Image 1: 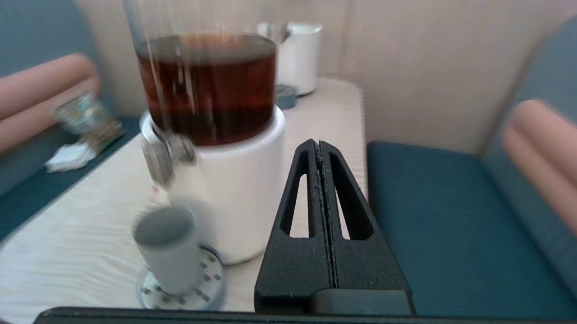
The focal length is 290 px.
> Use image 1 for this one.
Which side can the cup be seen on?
Left.
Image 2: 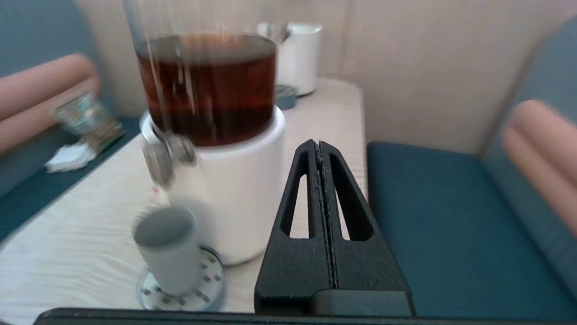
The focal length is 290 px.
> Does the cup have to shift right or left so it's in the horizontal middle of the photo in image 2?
Right.
